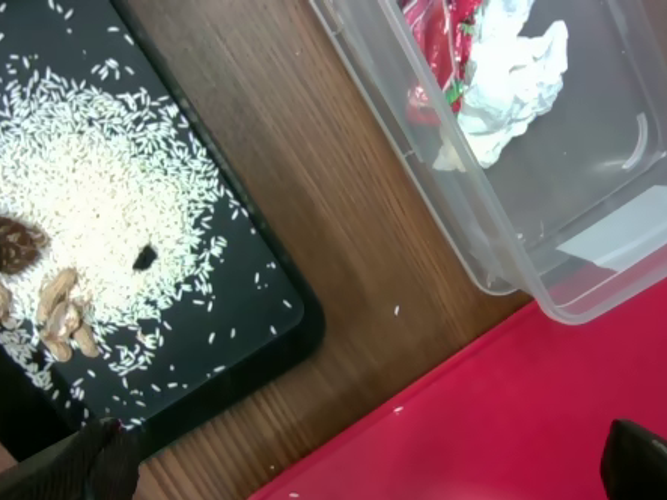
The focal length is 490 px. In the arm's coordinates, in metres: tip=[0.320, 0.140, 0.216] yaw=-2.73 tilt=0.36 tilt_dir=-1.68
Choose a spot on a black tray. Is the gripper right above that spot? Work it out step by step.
Black tray: pixel (29, 420)
Where the gripper would land: (302, 275)
Error right in the image ≈ -0.167 m
Error up in the image ≈ -0.087 m
Image right, in the arm's axes = (cos(yaw), sin(yaw)) = (cos(-2.73), sin(-2.73)) = (-0.916, -0.400)
Image up, in the arm's axes = (-sin(yaw), cos(yaw)) = (0.400, -0.916)
Move = error right × image right + error up × image up = -0.167 × (-0.916, -0.400) + (-0.087) × (0.400, -0.916) = (0.118, 0.146) m
Goal = tip + move = (0.320, 0.140) + (0.118, 0.146) = (0.438, 0.286) m
Length of the move = √(0.118² + 0.146²) = 0.188 m
Lined up (within 0.02 m)? 0.188 ≥ 0.02, so no
